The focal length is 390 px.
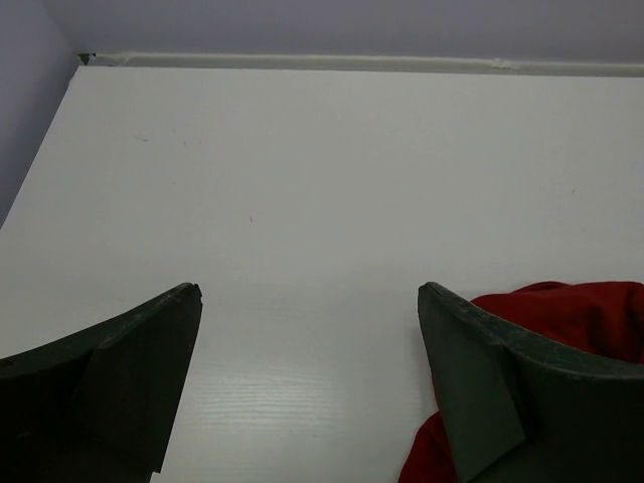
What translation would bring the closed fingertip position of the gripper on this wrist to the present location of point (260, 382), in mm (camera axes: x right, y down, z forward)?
(-53, 107, 206)

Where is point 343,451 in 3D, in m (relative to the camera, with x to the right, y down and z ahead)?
(0.016, 0.172, 0.329)

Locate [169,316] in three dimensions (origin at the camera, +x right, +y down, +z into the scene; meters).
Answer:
(-0.048, 0.021, 0.121)

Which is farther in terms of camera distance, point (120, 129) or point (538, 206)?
point (120, 129)

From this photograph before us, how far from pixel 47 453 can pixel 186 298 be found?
6.9 centimetres

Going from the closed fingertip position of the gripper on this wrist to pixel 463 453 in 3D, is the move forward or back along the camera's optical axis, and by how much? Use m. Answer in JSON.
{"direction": "back", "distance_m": 0.044}

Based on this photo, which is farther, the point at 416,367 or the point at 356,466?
the point at 416,367

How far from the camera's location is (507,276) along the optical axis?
0.399 meters

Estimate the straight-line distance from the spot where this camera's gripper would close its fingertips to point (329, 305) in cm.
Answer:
24.3

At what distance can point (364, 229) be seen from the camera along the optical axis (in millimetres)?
426

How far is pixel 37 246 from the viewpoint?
42.4cm

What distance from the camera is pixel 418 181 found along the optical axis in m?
0.454

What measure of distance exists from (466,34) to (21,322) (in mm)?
625

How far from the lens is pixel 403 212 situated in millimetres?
436

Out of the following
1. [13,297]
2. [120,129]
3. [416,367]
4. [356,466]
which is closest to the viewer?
[356,466]

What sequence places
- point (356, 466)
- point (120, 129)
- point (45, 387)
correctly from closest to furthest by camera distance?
point (45, 387), point (356, 466), point (120, 129)

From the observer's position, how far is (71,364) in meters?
0.076

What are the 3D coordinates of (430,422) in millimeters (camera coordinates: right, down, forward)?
(89, 147, 330)

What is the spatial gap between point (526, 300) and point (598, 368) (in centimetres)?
29.3

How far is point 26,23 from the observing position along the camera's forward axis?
49.1 centimetres

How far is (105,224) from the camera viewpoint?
17.14 inches

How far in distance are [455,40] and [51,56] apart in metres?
0.555

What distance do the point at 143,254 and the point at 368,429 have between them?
0.941 ft

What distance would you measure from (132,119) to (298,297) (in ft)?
1.087

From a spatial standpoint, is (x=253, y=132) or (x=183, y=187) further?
(x=253, y=132)

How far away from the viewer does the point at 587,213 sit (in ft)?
1.412

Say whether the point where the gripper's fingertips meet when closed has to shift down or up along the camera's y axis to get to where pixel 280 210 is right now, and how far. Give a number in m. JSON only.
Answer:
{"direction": "up", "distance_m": 0.057}
